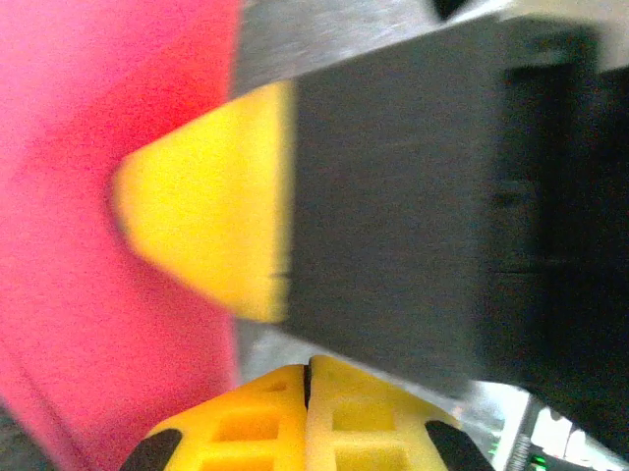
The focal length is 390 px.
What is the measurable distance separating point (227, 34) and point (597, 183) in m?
0.09

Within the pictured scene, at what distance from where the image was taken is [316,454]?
0.181ft

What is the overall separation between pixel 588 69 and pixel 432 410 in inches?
2.44

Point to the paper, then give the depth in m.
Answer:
(59, 196), 0.070 m

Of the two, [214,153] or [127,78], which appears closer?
[214,153]

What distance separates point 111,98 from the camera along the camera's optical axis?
0.252 ft

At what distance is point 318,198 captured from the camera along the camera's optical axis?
5.4 centimetres

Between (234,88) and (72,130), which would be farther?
(234,88)

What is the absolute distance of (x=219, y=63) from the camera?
9.6cm

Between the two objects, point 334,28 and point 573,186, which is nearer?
point 573,186

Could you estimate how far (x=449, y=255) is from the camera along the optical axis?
5.5 cm

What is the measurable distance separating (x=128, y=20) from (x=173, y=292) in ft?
0.19

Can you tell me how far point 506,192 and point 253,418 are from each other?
0.06 meters

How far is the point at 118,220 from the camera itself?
0.08m

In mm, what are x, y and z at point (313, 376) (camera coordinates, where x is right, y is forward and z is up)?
(1, 81, -29)

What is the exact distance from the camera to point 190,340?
9.0cm

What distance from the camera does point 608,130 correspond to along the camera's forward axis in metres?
0.06

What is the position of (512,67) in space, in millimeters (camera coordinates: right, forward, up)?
(33, 61, 27)
